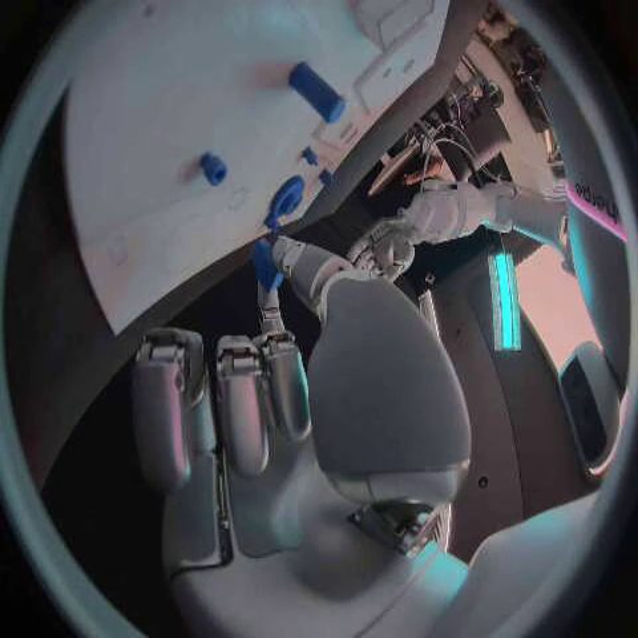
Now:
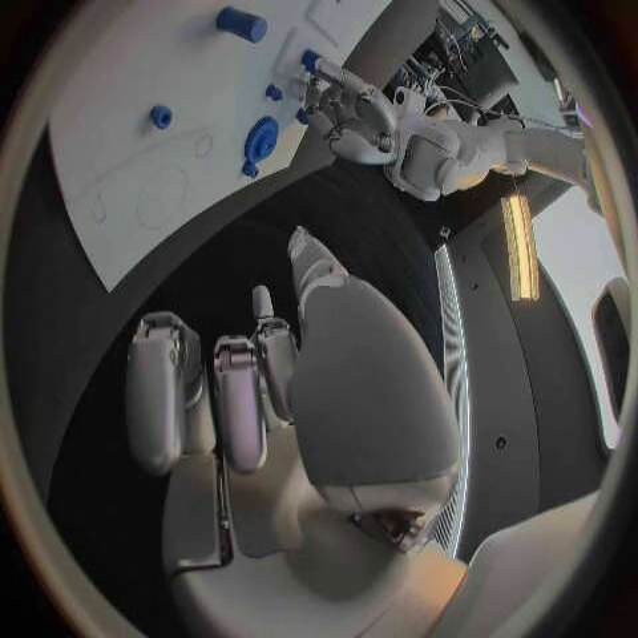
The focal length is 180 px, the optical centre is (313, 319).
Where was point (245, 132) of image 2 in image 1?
[275, 188]
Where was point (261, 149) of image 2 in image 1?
[287, 205]
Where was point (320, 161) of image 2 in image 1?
[325, 211]
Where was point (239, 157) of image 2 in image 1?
[265, 210]
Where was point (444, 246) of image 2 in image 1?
[429, 292]
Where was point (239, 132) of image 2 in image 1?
[271, 187]
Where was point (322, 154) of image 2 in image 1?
[327, 206]
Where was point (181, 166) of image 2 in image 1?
[212, 216]
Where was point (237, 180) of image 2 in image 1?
[257, 231]
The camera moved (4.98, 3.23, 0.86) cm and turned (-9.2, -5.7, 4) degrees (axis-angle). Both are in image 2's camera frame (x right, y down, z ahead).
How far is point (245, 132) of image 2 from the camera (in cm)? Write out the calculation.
Match in image 1: (275, 188)
Lens distortion: too large to triangulate
Estimated depth ~ 17.3 cm
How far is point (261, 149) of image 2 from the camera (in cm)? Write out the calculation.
Match in image 1: (287, 205)
Lens distortion: too large to triangulate
Estimated depth ~ 20.5 cm
